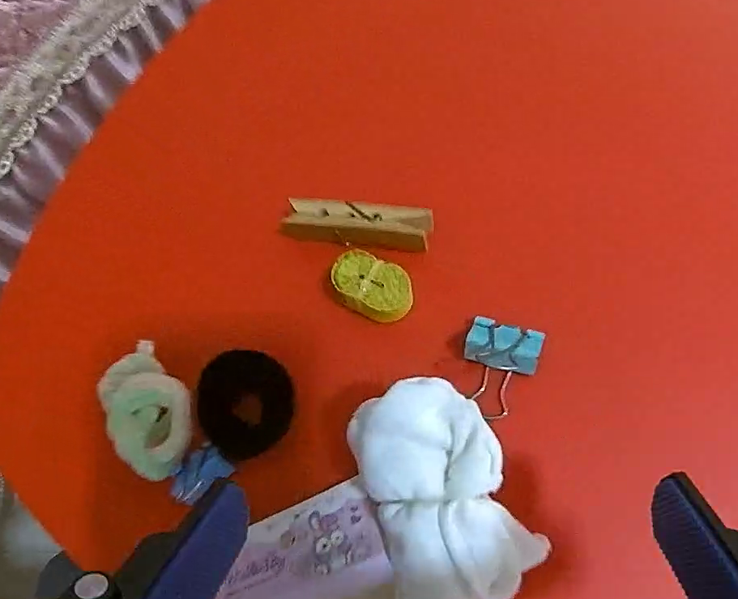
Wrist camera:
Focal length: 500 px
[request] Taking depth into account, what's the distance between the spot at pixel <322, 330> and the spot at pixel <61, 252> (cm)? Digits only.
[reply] 17.8
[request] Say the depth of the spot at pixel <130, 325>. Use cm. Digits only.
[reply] 21.4
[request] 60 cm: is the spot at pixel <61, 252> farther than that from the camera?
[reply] no
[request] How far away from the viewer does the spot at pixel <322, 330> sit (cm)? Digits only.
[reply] 18.9
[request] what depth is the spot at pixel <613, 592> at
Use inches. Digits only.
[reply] 5.0
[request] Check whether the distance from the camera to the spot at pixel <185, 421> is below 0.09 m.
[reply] no
